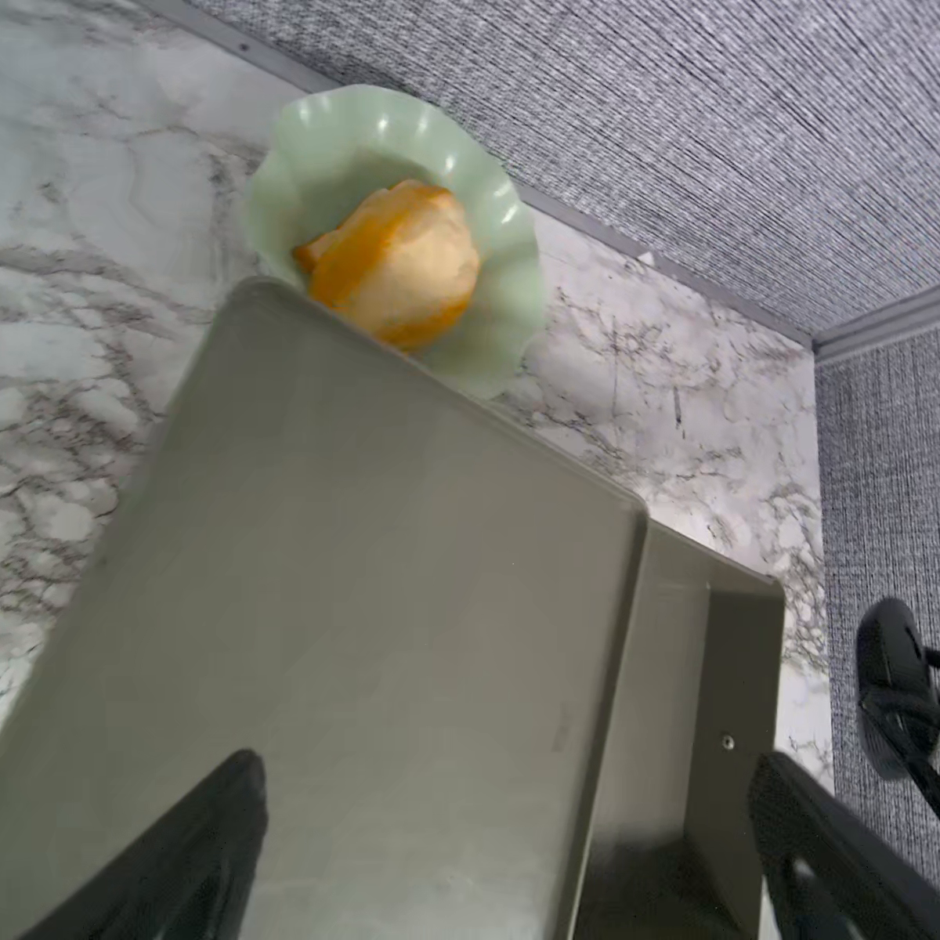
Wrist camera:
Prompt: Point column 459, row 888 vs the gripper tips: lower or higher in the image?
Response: lower

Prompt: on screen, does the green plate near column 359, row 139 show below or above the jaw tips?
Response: above

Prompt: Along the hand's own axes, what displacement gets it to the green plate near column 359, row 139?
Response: left 0.098m, then up 0.121m, then forward 0.381m

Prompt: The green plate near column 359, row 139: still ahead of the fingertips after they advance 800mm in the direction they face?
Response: no

